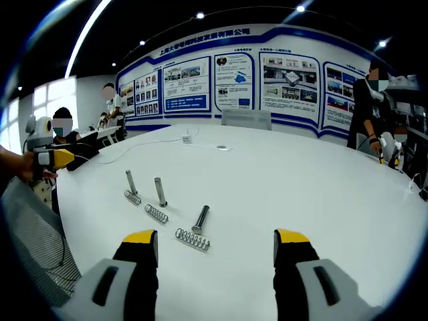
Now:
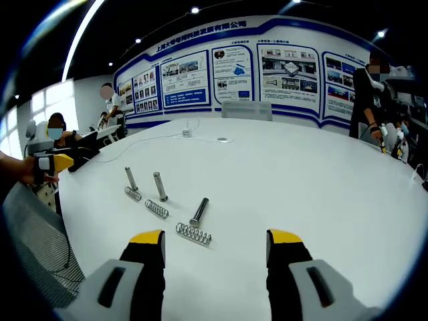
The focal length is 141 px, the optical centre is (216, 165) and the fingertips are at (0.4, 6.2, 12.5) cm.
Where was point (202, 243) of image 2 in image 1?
[201, 249]
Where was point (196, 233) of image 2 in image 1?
[195, 239]
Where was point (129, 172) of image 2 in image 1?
[129, 176]
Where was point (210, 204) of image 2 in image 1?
[211, 211]
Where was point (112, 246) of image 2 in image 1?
[110, 248]
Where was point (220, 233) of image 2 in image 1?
[220, 240]
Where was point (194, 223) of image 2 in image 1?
[197, 229]
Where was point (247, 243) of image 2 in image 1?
[245, 250]
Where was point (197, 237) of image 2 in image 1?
[196, 243]
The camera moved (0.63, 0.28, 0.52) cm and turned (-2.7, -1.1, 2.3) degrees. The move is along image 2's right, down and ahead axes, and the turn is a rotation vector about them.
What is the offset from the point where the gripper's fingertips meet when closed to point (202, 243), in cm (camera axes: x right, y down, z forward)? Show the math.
In image 1: (201, 249)
Lens distortion: too large to triangulate
Depth ~ 16.6 cm
Right of the camera ~ -1.9 cm
Down from the camera ~ 10.3 cm
Offset = (right, down, depth) - fingertips = (-1.9, 10.3, 16.6) - (0.4, 6.2, 12.5) = (-2.3, 4.1, 4.1) cm
Between the fingers? no
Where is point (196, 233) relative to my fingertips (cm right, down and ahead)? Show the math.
In image 1: (195, 239)
Lens distortion: too large to triangulate
Depth ~ 17.8 cm
Right of the camera ~ -2.8 cm
Down from the camera ~ 9.4 cm
Offset = (right, down, depth) - fingertips = (-2.8, 9.4, 17.8) - (0.4, 6.2, 12.5) = (-3.2, 3.2, 5.3) cm
Between the fingers? no
